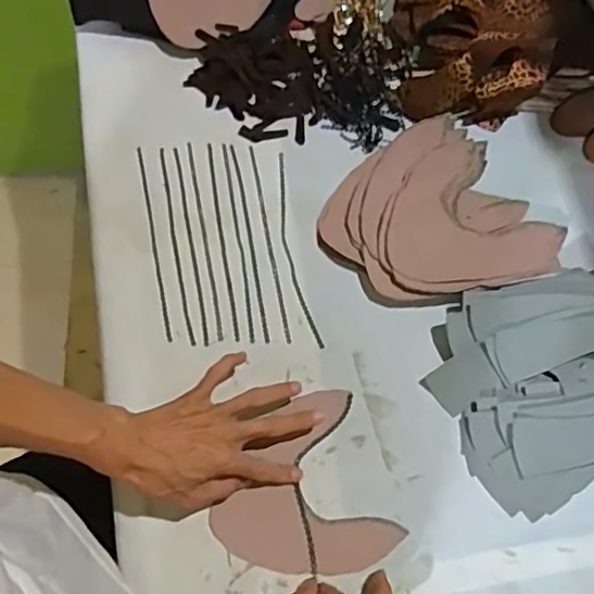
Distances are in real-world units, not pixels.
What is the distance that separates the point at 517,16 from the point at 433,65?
0.11m

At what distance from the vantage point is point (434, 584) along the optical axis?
1.944ft

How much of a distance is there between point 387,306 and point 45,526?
0.38 metres

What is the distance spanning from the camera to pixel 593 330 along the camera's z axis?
0.59 m

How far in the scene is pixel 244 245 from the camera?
2.322 feet

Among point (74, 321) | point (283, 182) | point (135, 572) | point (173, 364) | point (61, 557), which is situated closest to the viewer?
point (61, 557)

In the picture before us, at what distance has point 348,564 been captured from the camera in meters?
0.60

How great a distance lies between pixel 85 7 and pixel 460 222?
0.54m

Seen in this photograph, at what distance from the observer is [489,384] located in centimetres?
63.0

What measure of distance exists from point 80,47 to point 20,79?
64.4cm

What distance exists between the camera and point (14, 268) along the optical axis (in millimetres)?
1653

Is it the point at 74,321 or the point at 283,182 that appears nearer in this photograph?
the point at 283,182

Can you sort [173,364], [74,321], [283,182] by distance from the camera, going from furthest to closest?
[74,321] → [283,182] → [173,364]

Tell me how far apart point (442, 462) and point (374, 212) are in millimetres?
270

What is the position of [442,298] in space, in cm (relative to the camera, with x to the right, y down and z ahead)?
(15.5, 0.1, 67.4)

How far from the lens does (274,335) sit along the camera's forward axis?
0.67m

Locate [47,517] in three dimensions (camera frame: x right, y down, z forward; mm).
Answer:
(-209, 184, 543)

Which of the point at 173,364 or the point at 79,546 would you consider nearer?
the point at 79,546

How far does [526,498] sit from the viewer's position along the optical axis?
0.60m

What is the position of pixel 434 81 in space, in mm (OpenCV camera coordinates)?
(160, -249, 726)

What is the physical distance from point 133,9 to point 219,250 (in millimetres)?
340

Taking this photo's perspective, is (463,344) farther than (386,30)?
No

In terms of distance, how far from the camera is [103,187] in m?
0.71
